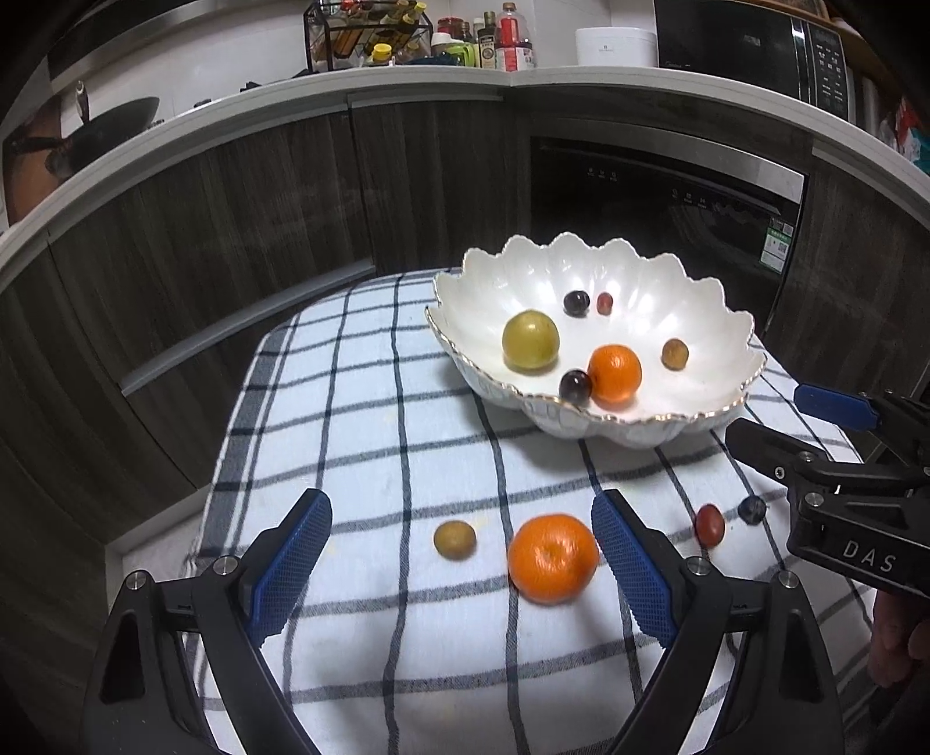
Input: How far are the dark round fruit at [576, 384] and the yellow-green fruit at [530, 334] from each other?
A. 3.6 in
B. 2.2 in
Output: B
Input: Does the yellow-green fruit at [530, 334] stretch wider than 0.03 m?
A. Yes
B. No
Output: A
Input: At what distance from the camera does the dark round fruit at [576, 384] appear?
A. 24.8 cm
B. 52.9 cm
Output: A
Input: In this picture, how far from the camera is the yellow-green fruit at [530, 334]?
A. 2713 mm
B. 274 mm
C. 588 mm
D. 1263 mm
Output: B
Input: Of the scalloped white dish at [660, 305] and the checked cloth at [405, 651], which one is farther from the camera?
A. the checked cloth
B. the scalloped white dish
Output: B
